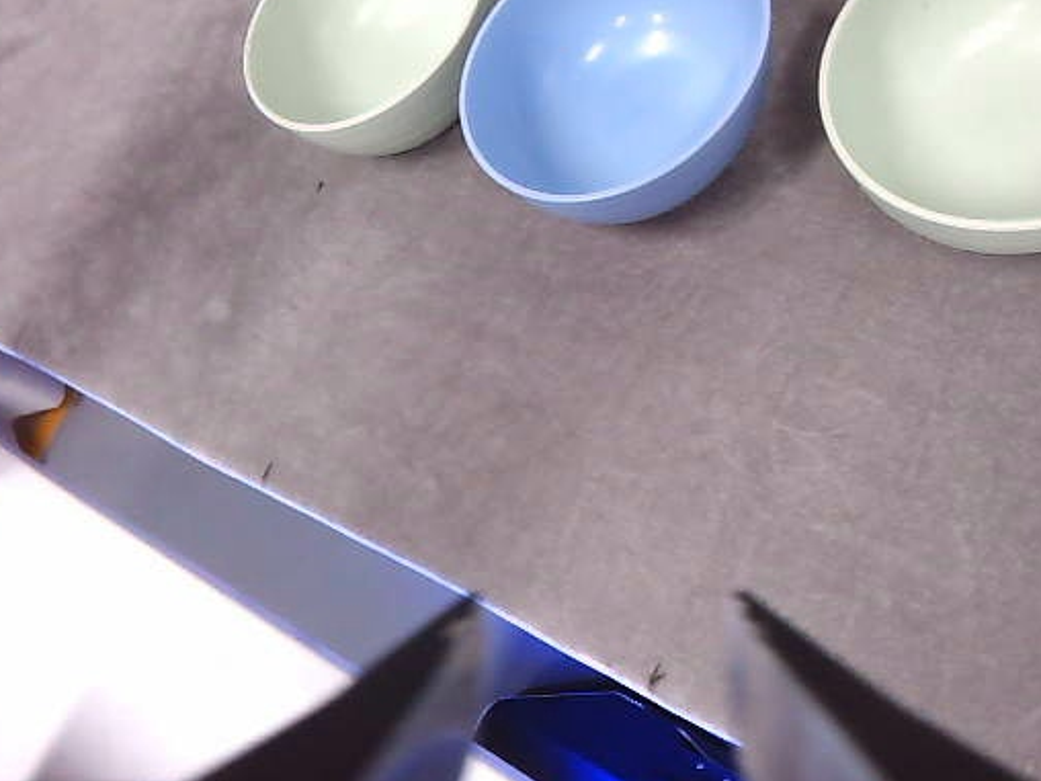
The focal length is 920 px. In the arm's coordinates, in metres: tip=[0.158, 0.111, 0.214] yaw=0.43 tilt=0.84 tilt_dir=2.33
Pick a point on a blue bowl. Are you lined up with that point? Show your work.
Blue bowl: pixel (613, 91)
Going straight down, the gripper lands at: (806, 745)
Error right in the image ≈ -0.066 m
Error up in the image ≈ 0.291 m
Image right, in the arm's axes = (cos(yaw), sin(yaw)) = (cos(0.43), sin(0.43)) = (0.909, 0.417)
Image up, in the arm's axes = (-sin(yaw), cos(yaw)) = (-0.417, 0.909)
Move = error right * image right + error up * image up = -0.066 * (0.909, 0.417) + 0.291 * (-0.417, 0.909) = (-0.181, 0.237) m
Goal = tip + move = (0.158, 0.111) + (-0.181, 0.237) = (-0.023, 0.348) m
Length of the move = sqrt((-0.181)^2 + 0.237^2) = 0.298 m
Lined up (within 0.02 m)? 0.298 >= 0.02, so no
